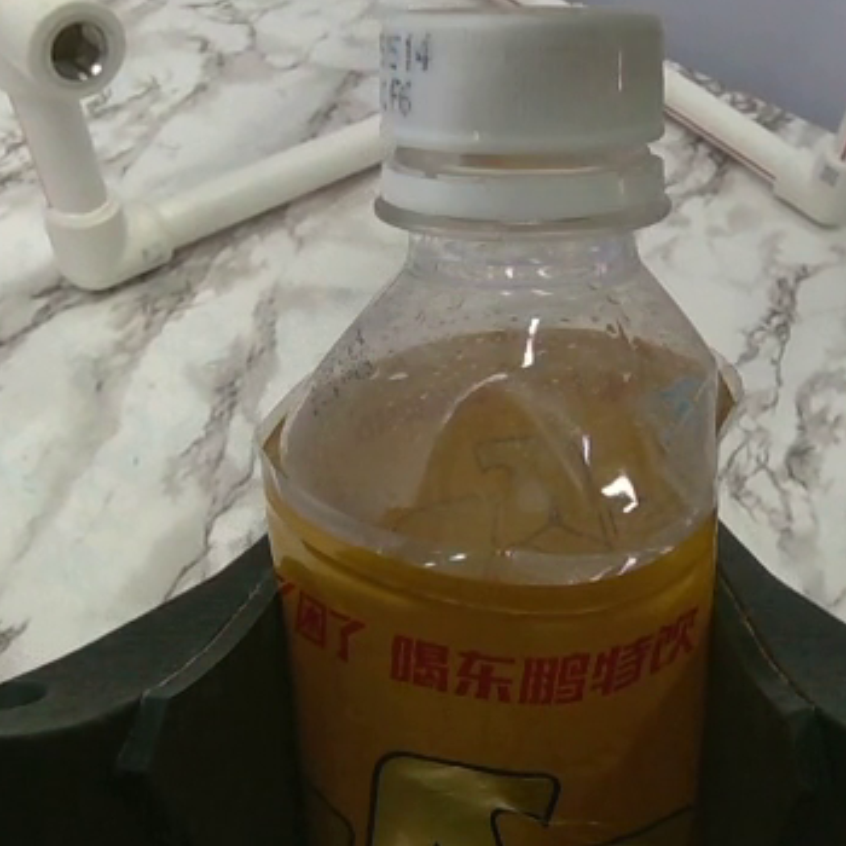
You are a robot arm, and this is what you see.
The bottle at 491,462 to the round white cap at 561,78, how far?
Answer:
Around 0.037 m, point to point.
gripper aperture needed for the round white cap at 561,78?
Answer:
About 0.013 m, judging by the image.
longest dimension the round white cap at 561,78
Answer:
About 0.028 m.
